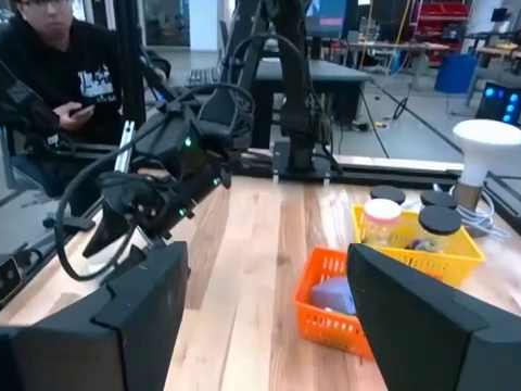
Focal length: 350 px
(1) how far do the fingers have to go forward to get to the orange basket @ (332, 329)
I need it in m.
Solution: 0.200 meters or so.
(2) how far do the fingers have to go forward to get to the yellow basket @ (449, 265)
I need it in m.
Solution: 0.290 meters or so.
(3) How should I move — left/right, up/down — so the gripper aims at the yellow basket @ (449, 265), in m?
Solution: Roughly 0.261 meters right and 0.180 meters down.
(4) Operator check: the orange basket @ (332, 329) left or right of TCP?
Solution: Right for the orange basket @ (332, 329).
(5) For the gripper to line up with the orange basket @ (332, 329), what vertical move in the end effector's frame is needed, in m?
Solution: It's 0.202 meters down.
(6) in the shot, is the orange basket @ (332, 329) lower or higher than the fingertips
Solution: In the shot, the orange basket @ (332, 329) appears lower than the fingertips.
